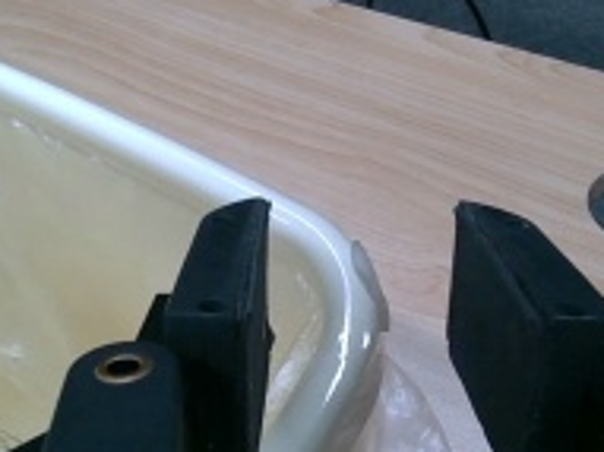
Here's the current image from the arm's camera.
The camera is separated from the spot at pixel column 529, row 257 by 3.3 in.
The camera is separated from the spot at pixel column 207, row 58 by 16.3 in.
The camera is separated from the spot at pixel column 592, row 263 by 11.6 in.
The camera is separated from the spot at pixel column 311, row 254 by 5.1 in.
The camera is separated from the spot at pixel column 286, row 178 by 13.6 in.
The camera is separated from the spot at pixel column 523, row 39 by 55.2 in.
